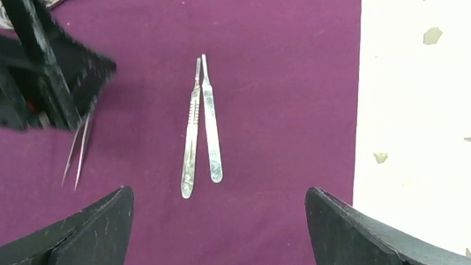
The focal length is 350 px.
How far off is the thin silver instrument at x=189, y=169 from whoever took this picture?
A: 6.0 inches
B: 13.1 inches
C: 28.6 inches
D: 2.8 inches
B
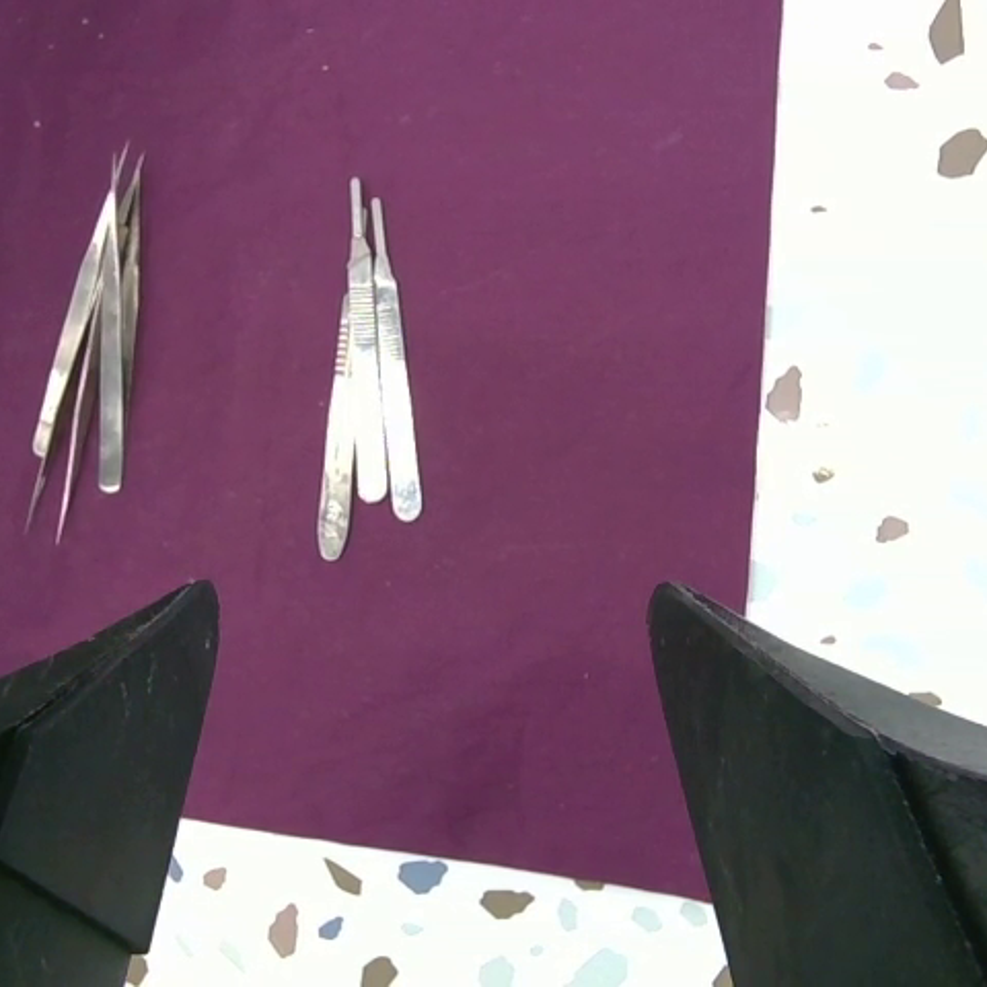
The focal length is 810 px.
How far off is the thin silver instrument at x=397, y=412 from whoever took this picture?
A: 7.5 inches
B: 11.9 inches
B
